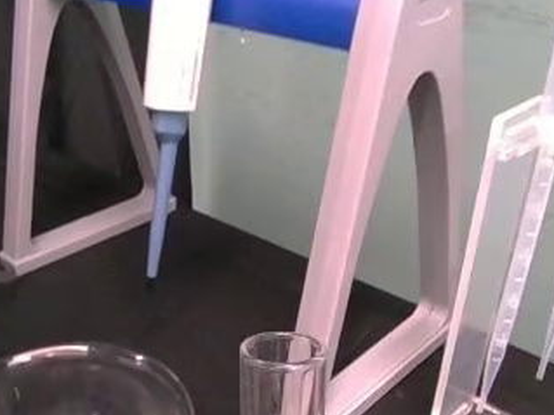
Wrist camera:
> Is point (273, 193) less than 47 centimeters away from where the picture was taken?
no
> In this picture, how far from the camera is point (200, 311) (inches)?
The depth is 19.6 inches.
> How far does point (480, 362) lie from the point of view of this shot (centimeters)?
Somewhere near 36.2 centimeters.
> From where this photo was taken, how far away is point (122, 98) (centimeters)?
Maybe 57.7 centimeters.
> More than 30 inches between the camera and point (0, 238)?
no
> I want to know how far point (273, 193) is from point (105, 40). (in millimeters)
Close to 498 millimeters.
